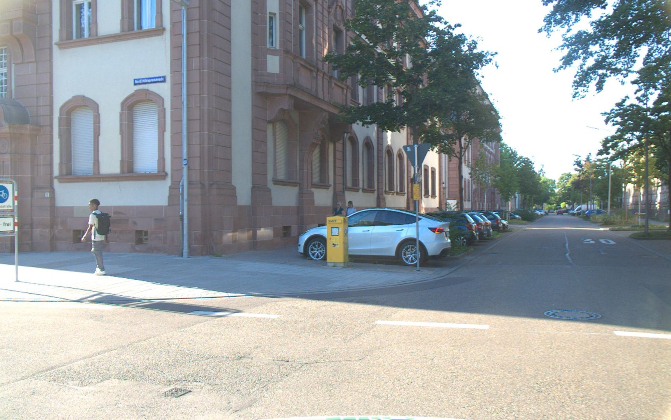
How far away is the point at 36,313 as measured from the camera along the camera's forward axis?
8747 mm

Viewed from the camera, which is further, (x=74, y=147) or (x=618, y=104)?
(x=618, y=104)

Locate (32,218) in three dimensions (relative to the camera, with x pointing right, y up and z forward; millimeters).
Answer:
(-10522, -400, 19227)

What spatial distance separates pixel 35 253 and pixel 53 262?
350cm

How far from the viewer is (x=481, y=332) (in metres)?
6.94

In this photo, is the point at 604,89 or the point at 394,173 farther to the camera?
the point at 394,173

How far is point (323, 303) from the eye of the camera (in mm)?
9527

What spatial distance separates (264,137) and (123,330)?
1344 centimetres

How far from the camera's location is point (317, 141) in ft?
77.1

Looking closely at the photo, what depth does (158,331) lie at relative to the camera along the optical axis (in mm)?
7209

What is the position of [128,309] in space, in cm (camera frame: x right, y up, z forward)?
(-339, -156, 898)

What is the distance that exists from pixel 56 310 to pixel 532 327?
729 centimetres

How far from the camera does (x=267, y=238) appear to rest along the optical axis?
2014 cm

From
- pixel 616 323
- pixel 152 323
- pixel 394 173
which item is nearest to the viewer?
pixel 616 323

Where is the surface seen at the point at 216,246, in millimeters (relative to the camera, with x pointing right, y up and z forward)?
(-3778, -1137, 17080)

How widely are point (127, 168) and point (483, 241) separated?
16.7 m

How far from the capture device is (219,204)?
674 inches

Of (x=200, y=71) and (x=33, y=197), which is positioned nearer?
(x=200, y=71)

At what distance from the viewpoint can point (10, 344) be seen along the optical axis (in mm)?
6619

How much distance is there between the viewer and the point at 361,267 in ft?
49.9

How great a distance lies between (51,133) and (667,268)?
19309mm

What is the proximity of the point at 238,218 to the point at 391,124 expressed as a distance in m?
7.51

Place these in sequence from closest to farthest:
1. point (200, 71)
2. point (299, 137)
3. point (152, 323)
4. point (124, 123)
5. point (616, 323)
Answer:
point (616, 323), point (152, 323), point (200, 71), point (124, 123), point (299, 137)
